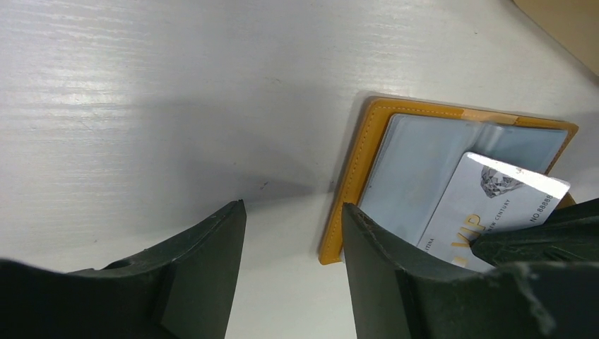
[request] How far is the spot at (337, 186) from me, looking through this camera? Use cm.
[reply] Its depth is about 16.4 cm.
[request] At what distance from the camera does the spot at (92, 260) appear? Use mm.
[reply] The depth is 141 mm.
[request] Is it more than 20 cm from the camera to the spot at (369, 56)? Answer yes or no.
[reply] no
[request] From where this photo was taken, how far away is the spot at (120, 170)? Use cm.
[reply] 12.3 cm, roughly.
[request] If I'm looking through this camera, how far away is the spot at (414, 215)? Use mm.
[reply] It's about 187 mm away.
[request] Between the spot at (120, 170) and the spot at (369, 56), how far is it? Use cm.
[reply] Estimated: 11.3 cm.
